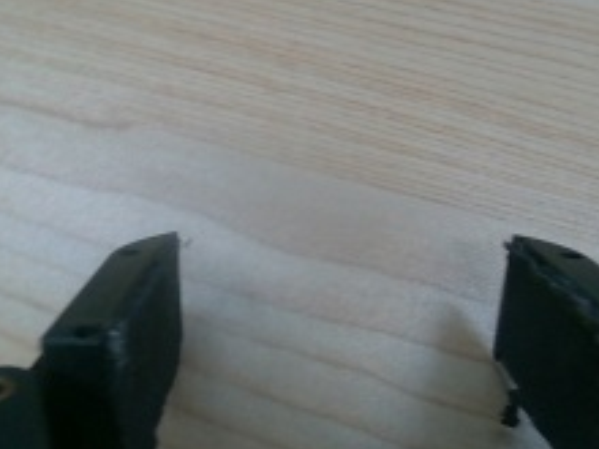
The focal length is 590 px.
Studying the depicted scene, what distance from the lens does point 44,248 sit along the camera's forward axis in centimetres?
11.4

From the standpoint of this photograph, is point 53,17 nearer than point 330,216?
No

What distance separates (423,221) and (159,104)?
6.3 centimetres

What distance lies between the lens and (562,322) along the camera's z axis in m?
0.077

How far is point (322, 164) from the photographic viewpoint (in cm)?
12.7

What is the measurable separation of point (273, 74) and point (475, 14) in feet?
0.179

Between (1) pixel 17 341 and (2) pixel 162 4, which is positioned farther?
(2) pixel 162 4

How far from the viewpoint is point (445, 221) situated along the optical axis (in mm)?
122

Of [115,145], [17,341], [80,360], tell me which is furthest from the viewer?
[115,145]

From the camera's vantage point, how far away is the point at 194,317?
0.360 ft

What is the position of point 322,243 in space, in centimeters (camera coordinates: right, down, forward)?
(0.4, 0.4, 11.8)

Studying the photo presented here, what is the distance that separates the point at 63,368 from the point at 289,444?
0.048 meters

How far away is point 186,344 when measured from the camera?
10.7cm

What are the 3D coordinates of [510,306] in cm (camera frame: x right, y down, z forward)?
(3.2, 1.3, 9.0)

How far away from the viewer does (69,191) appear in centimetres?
12.0

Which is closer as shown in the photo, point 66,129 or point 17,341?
point 17,341

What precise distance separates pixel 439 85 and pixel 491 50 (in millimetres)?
18

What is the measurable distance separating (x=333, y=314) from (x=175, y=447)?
37 millimetres

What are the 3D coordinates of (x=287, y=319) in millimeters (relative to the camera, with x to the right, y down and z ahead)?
(-2, 18, 110)

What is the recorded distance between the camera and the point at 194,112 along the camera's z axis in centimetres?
13.2

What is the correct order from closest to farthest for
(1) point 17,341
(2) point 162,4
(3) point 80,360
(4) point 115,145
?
(3) point 80,360 → (1) point 17,341 → (4) point 115,145 → (2) point 162,4

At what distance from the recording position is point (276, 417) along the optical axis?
10.2cm
